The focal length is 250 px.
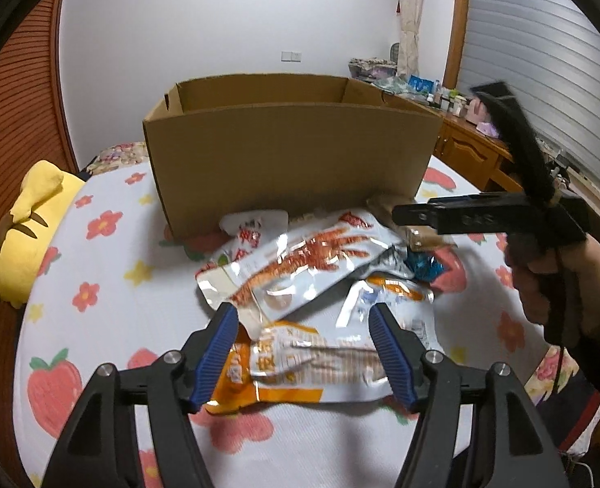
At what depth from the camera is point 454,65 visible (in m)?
1.27

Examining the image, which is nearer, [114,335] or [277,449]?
[277,449]

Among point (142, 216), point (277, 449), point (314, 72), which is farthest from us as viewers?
point (314, 72)

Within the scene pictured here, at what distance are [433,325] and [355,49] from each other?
2414 mm

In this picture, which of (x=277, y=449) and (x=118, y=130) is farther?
(x=118, y=130)

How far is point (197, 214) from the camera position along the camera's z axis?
0.22 meters

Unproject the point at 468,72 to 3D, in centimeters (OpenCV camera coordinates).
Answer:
(125.6, -128.5, 120.8)

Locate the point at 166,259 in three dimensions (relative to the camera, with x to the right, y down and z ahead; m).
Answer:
(-0.124, 0.015, 0.209)

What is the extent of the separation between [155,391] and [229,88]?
1.332 feet

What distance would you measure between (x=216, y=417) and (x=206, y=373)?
7.9cm

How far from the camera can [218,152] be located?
0.18 metres

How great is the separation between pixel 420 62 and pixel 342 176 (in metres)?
2.18

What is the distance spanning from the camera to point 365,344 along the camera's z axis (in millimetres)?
141

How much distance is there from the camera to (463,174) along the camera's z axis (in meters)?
1.17

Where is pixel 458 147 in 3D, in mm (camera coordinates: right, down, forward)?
(909, -552, 1152)

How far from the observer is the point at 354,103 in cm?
37.4

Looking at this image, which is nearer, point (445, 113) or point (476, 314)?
point (476, 314)

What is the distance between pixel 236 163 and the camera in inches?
7.63

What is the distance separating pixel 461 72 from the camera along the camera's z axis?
126.7 centimetres

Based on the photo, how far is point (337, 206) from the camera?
0.900 ft

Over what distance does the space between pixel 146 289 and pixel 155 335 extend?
0.05 m

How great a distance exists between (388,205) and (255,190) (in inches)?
5.52

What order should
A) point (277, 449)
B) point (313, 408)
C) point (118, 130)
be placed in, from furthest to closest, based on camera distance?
point (118, 130), point (313, 408), point (277, 449)
